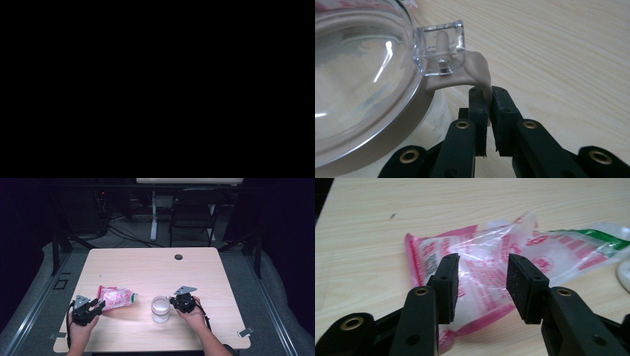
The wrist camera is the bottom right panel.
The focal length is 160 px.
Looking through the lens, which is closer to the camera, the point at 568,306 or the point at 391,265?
the point at 568,306

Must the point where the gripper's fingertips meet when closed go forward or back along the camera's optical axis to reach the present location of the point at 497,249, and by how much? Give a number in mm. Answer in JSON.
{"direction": "forward", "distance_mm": 60}

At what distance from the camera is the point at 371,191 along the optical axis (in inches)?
12.51

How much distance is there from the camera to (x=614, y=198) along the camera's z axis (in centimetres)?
38.2

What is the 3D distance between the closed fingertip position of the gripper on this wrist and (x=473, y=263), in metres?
0.05

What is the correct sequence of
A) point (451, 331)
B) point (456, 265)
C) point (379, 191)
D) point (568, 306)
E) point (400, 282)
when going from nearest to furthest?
1. point (568, 306)
2. point (456, 265)
3. point (451, 331)
4. point (400, 282)
5. point (379, 191)

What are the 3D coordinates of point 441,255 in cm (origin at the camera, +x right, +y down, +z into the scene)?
(-3.2, -1.2, 16.6)

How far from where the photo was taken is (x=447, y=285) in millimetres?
78

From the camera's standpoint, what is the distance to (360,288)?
189mm

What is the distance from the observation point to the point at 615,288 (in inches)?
8.61

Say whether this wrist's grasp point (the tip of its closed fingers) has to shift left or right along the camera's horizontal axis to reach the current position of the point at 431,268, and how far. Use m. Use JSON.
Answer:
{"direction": "left", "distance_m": 0.052}

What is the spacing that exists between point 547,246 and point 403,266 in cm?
17.6

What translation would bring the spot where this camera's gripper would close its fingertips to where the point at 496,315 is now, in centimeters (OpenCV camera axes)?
(1.2, 4.2, 3.3)

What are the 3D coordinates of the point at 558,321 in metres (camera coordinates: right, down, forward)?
(0.033, 0.021, 0.062)

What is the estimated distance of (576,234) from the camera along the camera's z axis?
161mm

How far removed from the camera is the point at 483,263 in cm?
16.4

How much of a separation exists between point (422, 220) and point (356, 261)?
11.7 centimetres

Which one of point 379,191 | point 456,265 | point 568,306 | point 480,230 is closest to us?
point 568,306

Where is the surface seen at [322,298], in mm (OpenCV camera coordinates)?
(-167, 35, 178)

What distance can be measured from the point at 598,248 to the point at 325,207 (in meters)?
0.40

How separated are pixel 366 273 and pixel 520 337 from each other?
0.654ft

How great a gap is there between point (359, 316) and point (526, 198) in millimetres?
370

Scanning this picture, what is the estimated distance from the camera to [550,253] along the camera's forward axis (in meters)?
0.16

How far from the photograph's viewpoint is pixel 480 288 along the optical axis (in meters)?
0.15

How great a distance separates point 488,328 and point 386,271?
0.477 ft

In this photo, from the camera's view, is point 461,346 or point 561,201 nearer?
point 461,346
